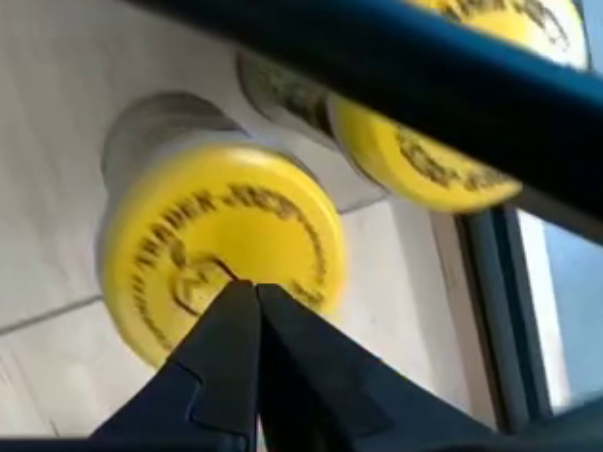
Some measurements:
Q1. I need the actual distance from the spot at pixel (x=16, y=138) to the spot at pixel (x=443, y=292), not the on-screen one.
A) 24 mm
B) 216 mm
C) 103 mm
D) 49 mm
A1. B) 216 mm

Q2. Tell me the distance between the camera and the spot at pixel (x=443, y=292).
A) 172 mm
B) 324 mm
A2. B) 324 mm

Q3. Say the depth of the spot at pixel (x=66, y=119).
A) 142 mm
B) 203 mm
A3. B) 203 mm

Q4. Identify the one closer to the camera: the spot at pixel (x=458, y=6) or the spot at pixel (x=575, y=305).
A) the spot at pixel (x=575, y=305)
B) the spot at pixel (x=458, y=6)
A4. B) the spot at pixel (x=458, y=6)

